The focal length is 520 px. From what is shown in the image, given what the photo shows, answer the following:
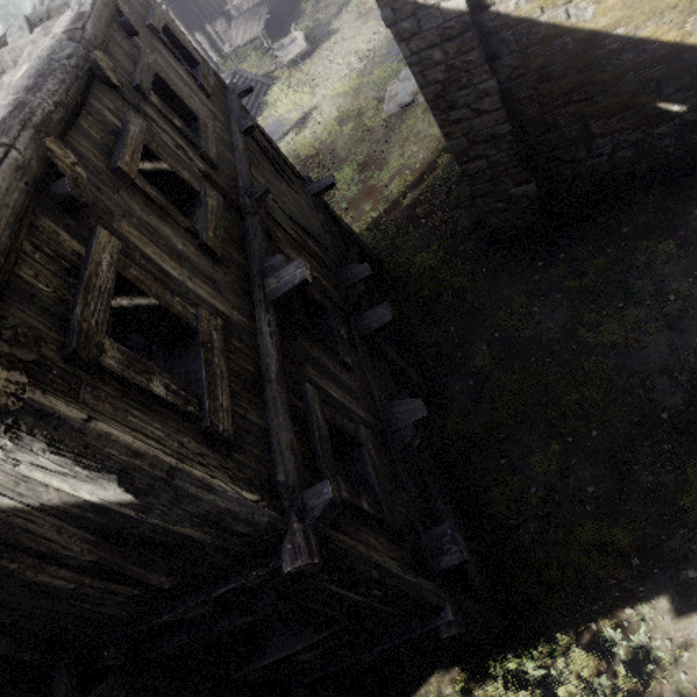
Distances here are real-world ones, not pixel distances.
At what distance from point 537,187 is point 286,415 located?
29.1 feet

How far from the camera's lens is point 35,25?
840 centimetres

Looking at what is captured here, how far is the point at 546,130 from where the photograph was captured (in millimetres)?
10186

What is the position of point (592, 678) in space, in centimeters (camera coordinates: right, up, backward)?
(296, -395, -695)

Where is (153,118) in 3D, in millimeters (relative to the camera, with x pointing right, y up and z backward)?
(-2359, 2786, -6014)

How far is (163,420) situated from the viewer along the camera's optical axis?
3.63 meters

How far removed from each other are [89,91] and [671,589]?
900cm

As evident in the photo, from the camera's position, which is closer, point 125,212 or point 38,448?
point 38,448

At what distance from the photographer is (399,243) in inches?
612

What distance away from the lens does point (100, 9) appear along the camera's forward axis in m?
6.13

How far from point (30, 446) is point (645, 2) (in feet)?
33.3

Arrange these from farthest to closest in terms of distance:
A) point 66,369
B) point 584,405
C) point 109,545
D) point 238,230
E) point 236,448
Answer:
point 584,405 → point 238,230 → point 236,448 → point 109,545 → point 66,369

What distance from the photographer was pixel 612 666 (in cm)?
697

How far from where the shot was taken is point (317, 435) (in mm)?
5395

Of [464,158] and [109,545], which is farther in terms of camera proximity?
[464,158]

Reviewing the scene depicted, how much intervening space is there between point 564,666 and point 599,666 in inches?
17.9

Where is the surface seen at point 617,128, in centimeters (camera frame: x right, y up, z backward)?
(523, 431, -995)

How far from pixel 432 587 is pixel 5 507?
4.32 meters

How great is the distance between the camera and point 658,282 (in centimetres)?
991

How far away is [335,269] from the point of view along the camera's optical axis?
990cm

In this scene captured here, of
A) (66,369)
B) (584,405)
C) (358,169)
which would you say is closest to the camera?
(66,369)

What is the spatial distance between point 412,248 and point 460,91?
5.94 metres

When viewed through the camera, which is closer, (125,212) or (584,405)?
(125,212)
